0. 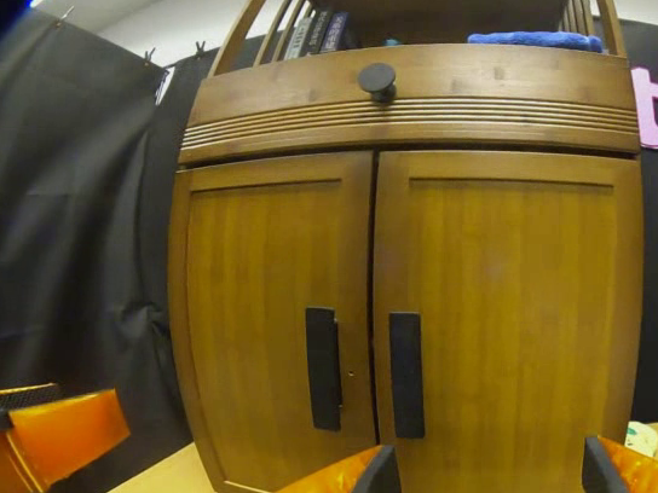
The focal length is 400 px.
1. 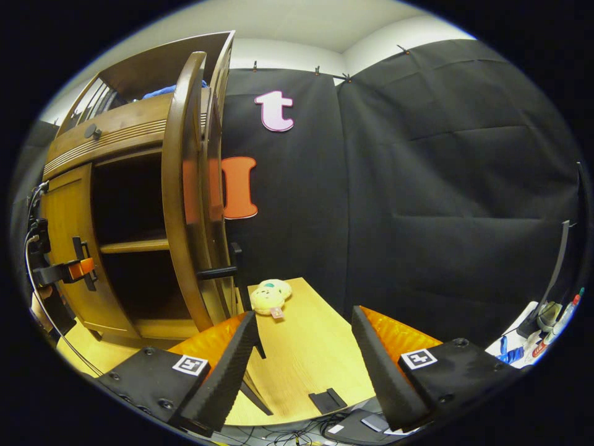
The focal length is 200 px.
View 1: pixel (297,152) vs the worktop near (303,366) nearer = worktop near (303,366)
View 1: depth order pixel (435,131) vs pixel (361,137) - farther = pixel (361,137)
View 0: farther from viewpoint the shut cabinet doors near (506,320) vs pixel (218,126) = pixel (218,126)
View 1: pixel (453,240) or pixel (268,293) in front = pixel (453,240)
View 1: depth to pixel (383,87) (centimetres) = 70.4
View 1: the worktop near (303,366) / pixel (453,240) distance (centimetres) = 68.4
